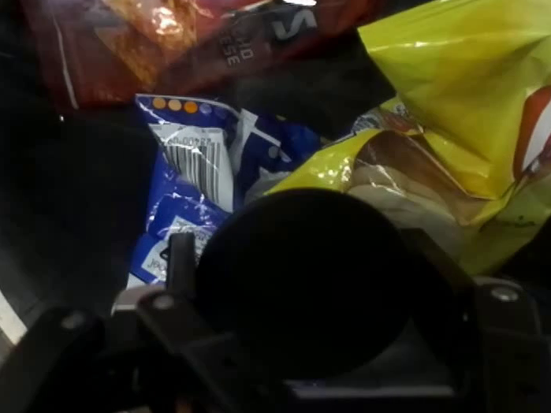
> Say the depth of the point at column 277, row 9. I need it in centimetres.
21.6 cm
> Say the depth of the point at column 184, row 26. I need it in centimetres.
21.1 cm
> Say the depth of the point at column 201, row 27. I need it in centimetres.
21.2 cm
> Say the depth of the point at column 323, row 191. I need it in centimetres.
15.2 cm
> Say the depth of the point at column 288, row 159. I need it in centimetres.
25.4 cm
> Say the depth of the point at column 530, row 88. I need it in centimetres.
20.5 cm
